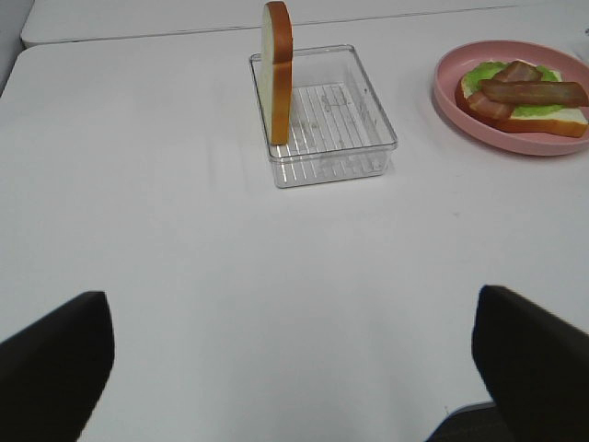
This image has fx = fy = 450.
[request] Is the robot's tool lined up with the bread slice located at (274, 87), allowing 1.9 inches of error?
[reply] yes
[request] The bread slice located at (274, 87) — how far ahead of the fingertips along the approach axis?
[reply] around 14.9 inches
